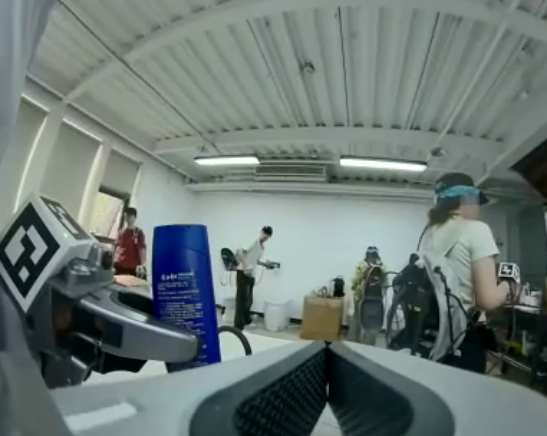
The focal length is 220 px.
[request] Would you say the surface at column 342, row 334 is behind the surface at column 514, row 152, depth-wise, from the camera's view? Reply YES or NO.
[reply] YES
[request] Give me the range from the camera to the surface at column 240, row 215. Round it.
[reply] about 4.6m
[request] What's the camera depth reading for the surface at column 514, row 208? Round it.
[reply] about 2.5m
[request] 6.1m: is the surface at column 293, row 142 farther than that from the camera? Reply YES or NO.
[reply] NO
[request] Depth estimate for the surface at column 290, row 263, please. Round it.
[reply] about 4.0m
[request] Where along the depth axis is the surface at column 388, row 214, counting from the camera? Round it.
[reply] about 3.5m
